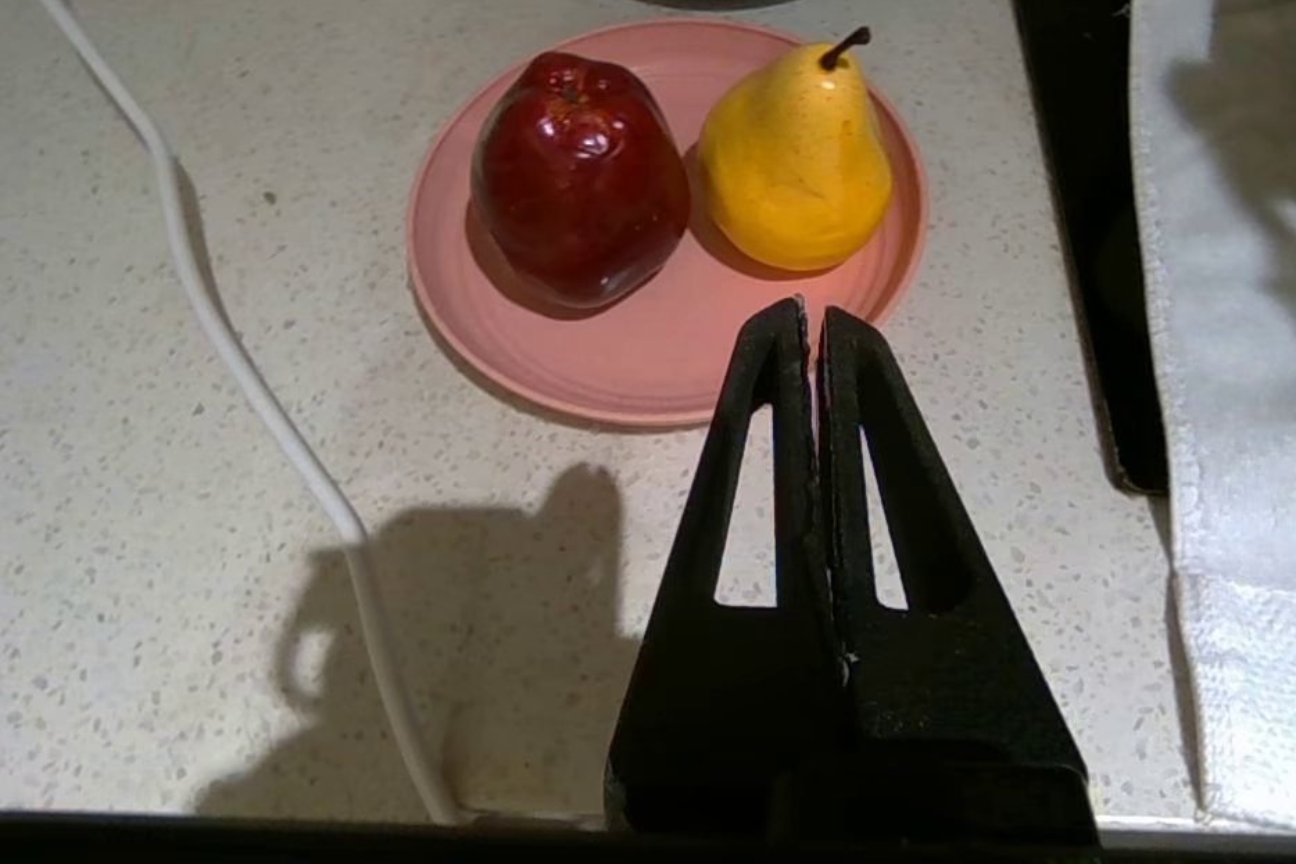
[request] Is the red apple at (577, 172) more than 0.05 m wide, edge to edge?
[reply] yes
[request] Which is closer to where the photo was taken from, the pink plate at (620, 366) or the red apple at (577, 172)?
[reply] the red apple
